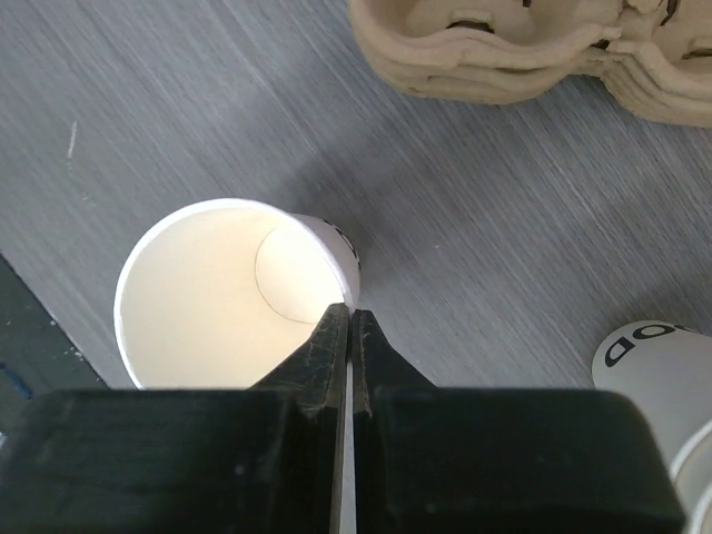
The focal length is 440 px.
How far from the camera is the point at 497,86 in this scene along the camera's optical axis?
17.9 cm

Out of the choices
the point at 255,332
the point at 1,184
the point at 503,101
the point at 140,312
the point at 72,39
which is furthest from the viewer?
the point at 1,184

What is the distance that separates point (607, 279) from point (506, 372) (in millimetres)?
80

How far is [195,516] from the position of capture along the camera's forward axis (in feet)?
0.095

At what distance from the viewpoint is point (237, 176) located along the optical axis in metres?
0.268

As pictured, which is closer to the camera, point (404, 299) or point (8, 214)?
point (404, 299)

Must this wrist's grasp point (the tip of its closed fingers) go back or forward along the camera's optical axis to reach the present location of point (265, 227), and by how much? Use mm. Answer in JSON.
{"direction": "forward", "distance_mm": 67}

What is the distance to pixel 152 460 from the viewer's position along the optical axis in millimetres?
31

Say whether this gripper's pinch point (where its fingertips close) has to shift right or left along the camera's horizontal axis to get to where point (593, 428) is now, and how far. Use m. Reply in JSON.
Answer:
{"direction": "right", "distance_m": 0.021}

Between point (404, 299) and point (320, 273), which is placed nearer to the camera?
point (320, 273)

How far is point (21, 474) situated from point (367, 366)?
66 mm

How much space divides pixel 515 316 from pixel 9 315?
0.351 meters

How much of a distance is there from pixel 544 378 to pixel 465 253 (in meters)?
0.093

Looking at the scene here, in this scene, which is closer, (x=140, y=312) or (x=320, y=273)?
(x=140, y=312)

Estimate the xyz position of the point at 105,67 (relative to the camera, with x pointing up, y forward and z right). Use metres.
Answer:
(0.123, 0.266, -0.156)

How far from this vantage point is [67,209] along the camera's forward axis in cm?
29.0

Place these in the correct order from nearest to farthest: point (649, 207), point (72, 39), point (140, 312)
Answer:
1. point (140, 312)
2. point (649, 207)
3. point (72, 39)

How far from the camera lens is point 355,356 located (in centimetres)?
10.2

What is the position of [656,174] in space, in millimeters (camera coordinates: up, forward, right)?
(50, 234, 163)

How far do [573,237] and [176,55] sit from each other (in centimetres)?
25.7

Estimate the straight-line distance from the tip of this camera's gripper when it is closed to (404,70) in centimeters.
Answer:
10.5

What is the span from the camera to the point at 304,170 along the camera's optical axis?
0.858 feet

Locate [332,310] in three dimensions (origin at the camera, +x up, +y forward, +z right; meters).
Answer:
(-0.014, 0.135, -0.008)

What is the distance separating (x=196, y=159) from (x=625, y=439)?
278 mm

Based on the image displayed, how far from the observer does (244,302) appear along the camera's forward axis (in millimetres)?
220

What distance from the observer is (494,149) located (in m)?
0.244

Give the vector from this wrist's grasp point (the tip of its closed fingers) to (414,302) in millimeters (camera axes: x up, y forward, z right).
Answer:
(-4, 119, 38)
